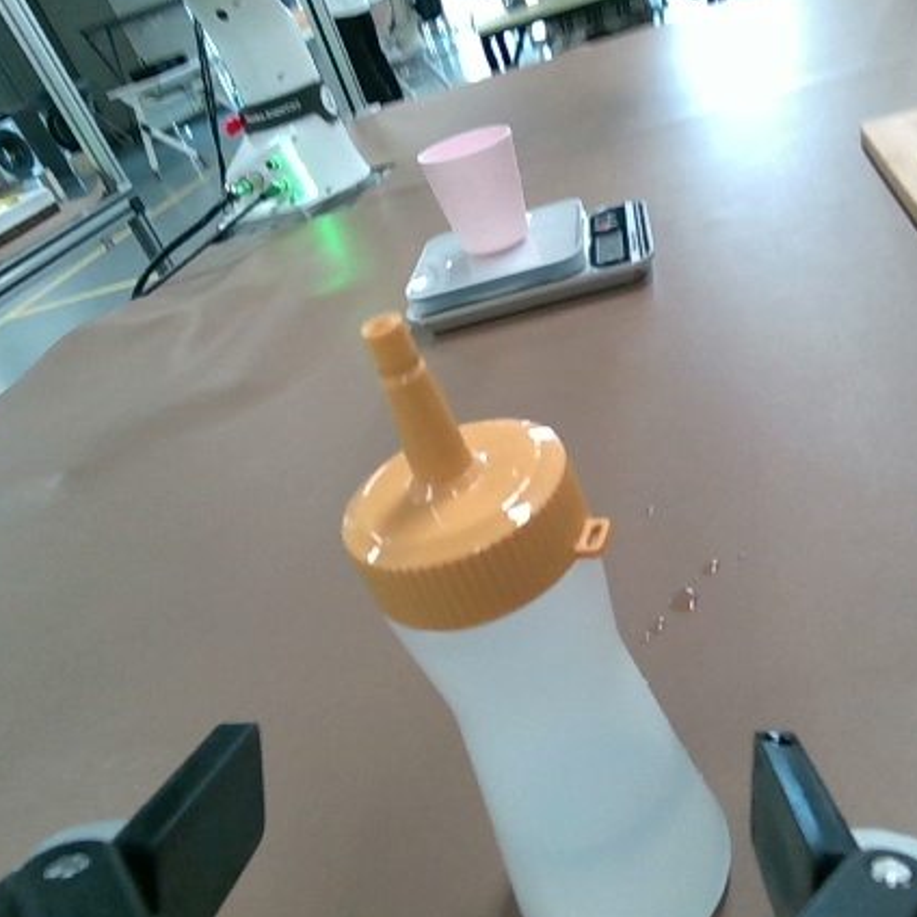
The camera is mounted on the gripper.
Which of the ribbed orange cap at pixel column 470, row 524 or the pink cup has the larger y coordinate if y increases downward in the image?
the ribbed orange cap

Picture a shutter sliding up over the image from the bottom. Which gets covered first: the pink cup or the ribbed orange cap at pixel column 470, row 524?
the ribbed orange cap

